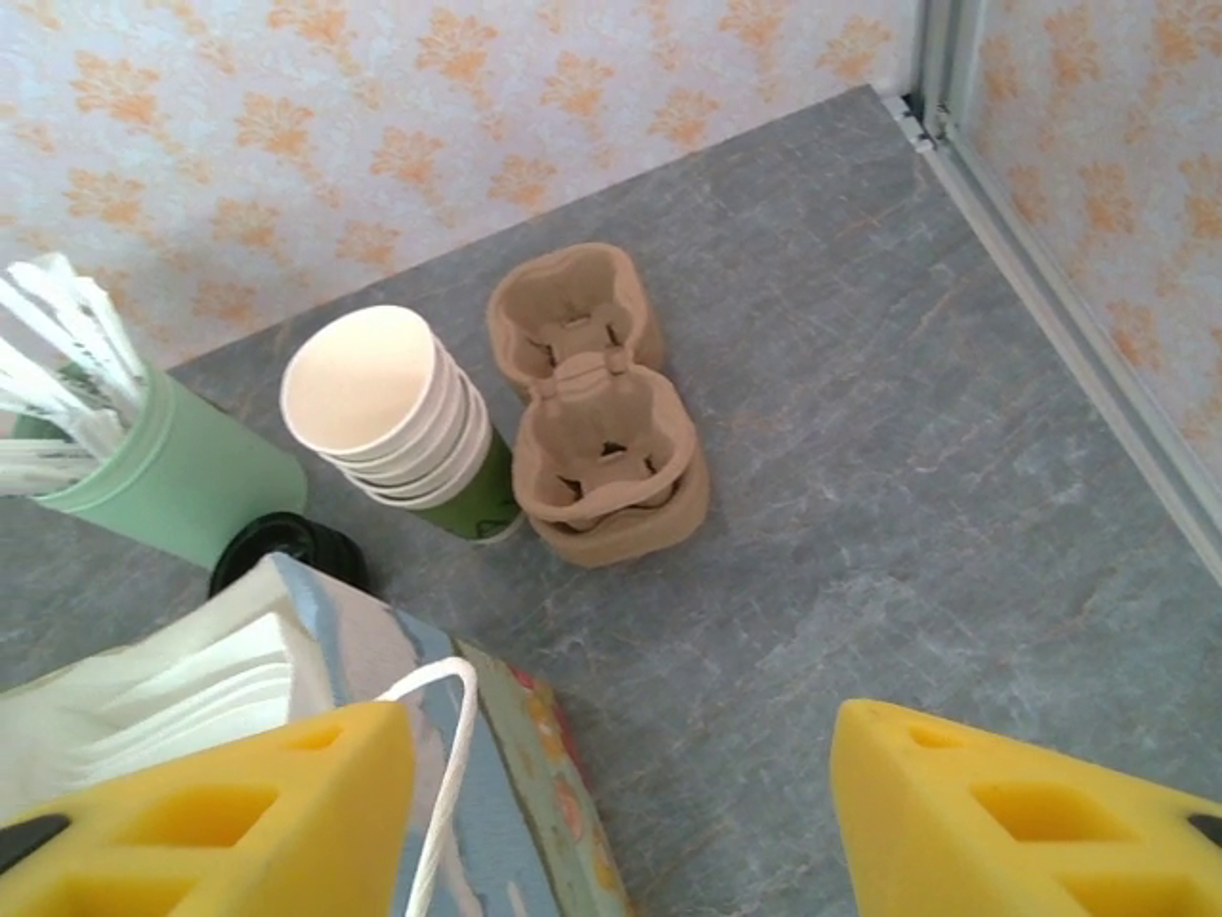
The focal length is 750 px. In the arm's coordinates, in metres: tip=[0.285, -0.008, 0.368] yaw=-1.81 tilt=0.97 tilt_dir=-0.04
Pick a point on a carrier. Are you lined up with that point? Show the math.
Carrier: at (592, 440)
Where the gripper would land, going straight down: (804, 817)
Gap right in the image ≈ -0.099 m
Gap up in the image ≈ 0.208 m
Image right, in the arm's axes = (cos(yaw), sin(yaw)) = (cos(-1.81), sin(-1.81)) = (-0.237, -0.972)
Image up, in the arm's axes = (-sin(yaw), cos(yaw)) = (0.972, -0.237)
Move = gap right × image right + gap up × image up = -0.099 × (-0.237, -0.972) + 0.208 × (0.972, -0.237) = (0.226, 0.047) m
Goal = tip + move = (0.285, -0.008) + (0.226, 0.047) = (0.511, 0.039) m
Length of the move = √(0.226² + 0.047²) = 0.231 m
Lined up (within 0.02 m)? 0.231 ≥ 0.02, so no
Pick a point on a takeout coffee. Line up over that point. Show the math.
Takeout coffee: at (401, 411)
Where the gripper would land, going straight down: (804, 817)
Gap right in the image ≈ -0.174 m
Gap up in the image ≈ 0.188 m
Image right, in the arm's axes = (cos(yaw), sin(yaw)) = (cos(-1.81), sin(-1.81)) = (-0.237, -0.972)
Image up, in the arm's axes = (-sin(yaw), cos(yaw)) = (0.972, -0.237)
Move = gap right × image right + gap up × image up = -0.174 × (-0.237, -0.972) + 0.188 × (0.972, -0.237) = (0.224, 0.125) m
Goal = tip + move = (0.285, -0.008) + (0.224, 0.125) = (0.509, 0.117) m
Length of the move = √(0.224² + 0.125²) = 0.257 m
Lined up before the move (within 0.02 m)? 0.257 ≥ 0.02, so no
